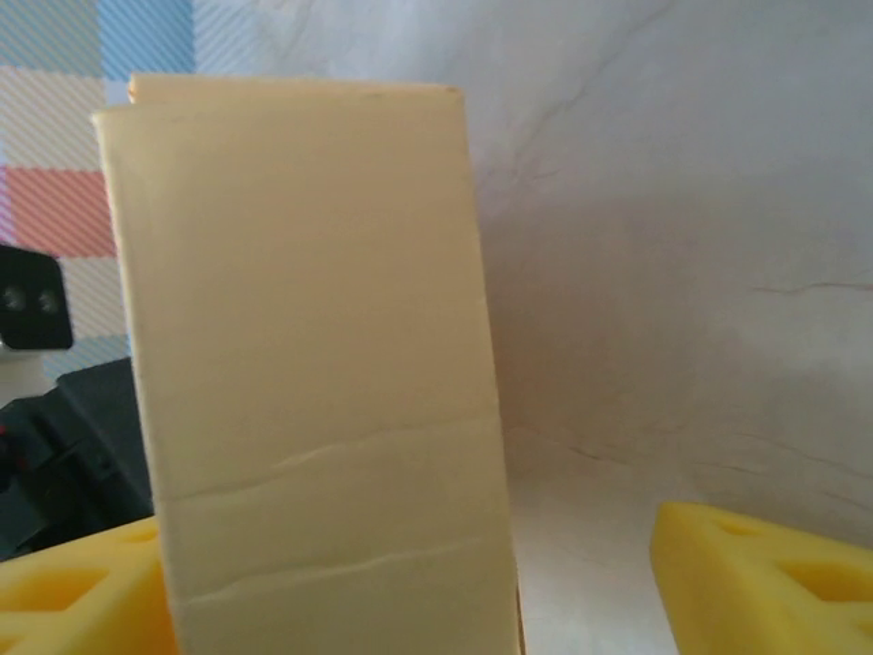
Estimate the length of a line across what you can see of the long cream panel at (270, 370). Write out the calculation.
Actual size ~ 4.1 cm
Opposite edges: (136, 386), (491, 345)
Size in the image = sqrt((491 - 136)**2 + (386 - 345)**2) = 357 px
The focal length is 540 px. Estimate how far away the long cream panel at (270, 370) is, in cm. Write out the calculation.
Distance from the camera = focal length * actual size / size in the image = 540 * 4.1 / 357 = 6.2 cm
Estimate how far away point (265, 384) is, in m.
0.062
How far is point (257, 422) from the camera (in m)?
0.062
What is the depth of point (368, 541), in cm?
6.5
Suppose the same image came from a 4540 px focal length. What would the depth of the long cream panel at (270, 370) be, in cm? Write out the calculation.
Distance from the camera = focal length * actual size / size in the image = 4540 * 4.1 / 357 = 52.1 cm
